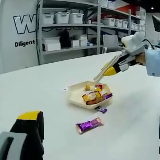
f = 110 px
Give me the range from the camera to the white table at column 140, row 111.
A. 67cm B. 121cm C. 37cm
Answer: C
distance camera the small purple wrapper at column 100, row 109
A. 22cm B. 41cm
Answer: B
For this image, determine the depth of the purple packet at column 89, row 125.
A. 33cm B. 19cm C. 7cm D. 11cm
Answer: A
